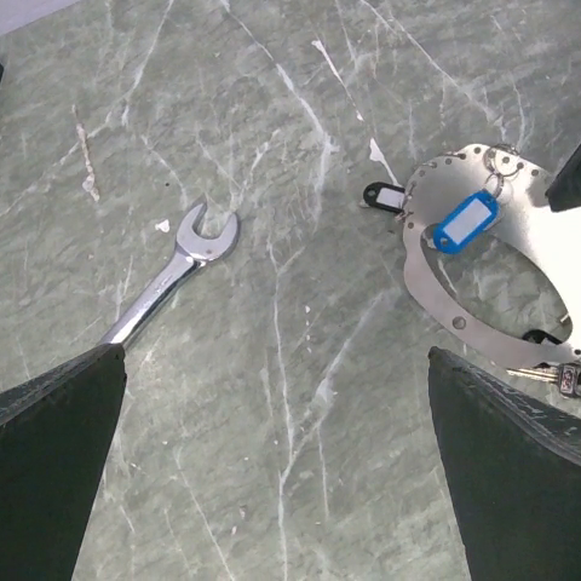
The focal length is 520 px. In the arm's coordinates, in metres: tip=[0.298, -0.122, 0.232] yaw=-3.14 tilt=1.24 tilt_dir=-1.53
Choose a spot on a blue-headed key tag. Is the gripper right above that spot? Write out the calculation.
Blue-headed key tag: pixel (462, 220)
Going straight down, the gripper lands at: (327, 431)
Gap right in the image: about 0.096 m
Gap up in the image: about 0.134 m
Image right, in the arm's axes = (cos(yaw), sin(yaw)) = (cos(-3.14), sin(-3.14)) = (-1.000, -0.002)
Image up, in the arm's axes = (-sin(yaw), cos(yaw)) = (0.002, -1.000)
Move = gap right * image right + gap up * image up = 0.096 * (-1.000, -0.002) + 0.134 * (0.002, -1.000) = (-0.096, -0.134) m
New position = tip + move = (0.298, -0.122) + (-0.096, -0.134) = (0.202, -0.256) m
Distance to move = sqrt((-0.096)^2 + (-0.134)^2) = 0.165 m
Lined up (within 0.02 m)? 0.165 >= 0.02, so no
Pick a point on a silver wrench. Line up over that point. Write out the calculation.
Silver wrench: pixel (173, 270)
Going straight down, the gripper lands at: (327, 431)
Gap right in the image: about -0.115 m
Gap up in the image: about 0.118 m
Image right, in the arm's axes = (cos(yaw), sin(yaw)) = (cos(-3.14), sin(-3.14)) = (-1.000, -0.002)
Image up, in the arm's axes = (-sin(yaw), cos(yaw)) = (0.002, -1.000)
Move = gap right * image right + gap up * image up = -0.115 * (-1.000, -0.002) + 0.118 * (0.002, -1.000) = (0.115, -0.118) m
New position = tip + move = (0.298, -0.122) + (0.115, -0.118) = (0.413, -0.240) m
Distance to move = sqrt(0.115^2 + (-0.118)^2) = 0.165 m
Lined up already (within 0.02 m)? 0.165 >= 0.02, so no
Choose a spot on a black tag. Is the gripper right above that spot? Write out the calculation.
Black tag: pixel (383, 195)
Going straight down, the gripper lands at: (327, 431)
Gap right in the image: about 0.044 m
Gap up in the image: about 0.171 m
Image right, in the arm's axes = (cos(yaw), sin(yaw)) = (cos(-3.14), sin(-3.14)) = (-1.000, -0.002)
Image up, in the arm's axes = (-sin(yaw), cos(yaw)) = (0.002, -1.000)
Move = gap right * image right + gap up * image up = 0.044 * (-1.000, -0.002) + 0.171 * (0.002, -1.000) = (-0.044, -0.171) m
New position = tip + move = (0.298, -0.122) + (-0.044, -0.171) = (0.254, -0.293) m
Distance to move = sqrt((-0.044)^2 + (-0.171)^2) = 0.177 m
Lined up (within 0.02 m)? 0.177 >= 0.02, so no
